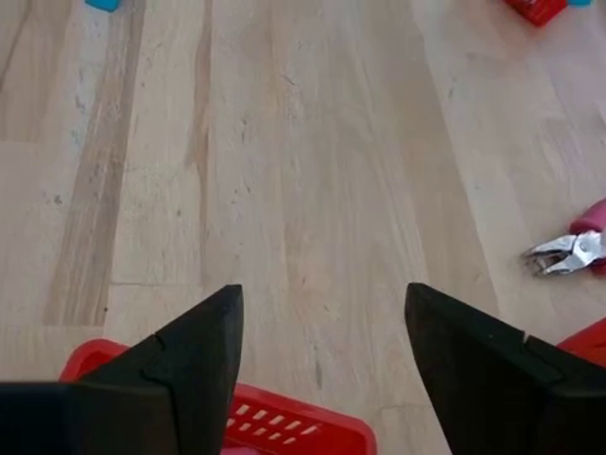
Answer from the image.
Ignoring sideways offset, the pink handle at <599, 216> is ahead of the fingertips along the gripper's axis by 0.189 m.
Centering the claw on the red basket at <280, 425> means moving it 0.012 m to the left and 0.072 m down.
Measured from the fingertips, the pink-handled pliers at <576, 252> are 0.257 m away.
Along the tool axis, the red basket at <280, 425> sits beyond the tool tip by 0.027 m.
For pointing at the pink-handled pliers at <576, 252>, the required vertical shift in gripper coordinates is down.
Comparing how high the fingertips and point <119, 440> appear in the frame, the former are higher.
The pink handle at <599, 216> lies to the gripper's right.
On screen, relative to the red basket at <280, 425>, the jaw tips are higher.
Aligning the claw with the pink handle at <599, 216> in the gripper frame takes 0.222 m to the right and 0.041 m down.
